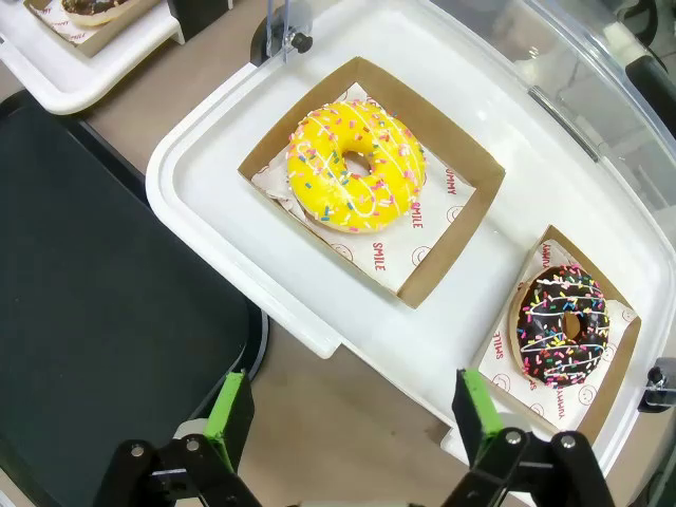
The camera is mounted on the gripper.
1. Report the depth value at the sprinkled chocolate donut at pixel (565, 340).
21.2 cm.
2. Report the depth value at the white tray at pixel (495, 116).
26.1 cm.
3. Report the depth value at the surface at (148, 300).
24.7 cm.
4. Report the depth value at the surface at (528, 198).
24.9 cm.
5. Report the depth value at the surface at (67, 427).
23.5 cm.
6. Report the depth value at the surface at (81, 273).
25.3 cm.
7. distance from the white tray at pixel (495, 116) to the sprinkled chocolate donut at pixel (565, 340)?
17.0 cm.
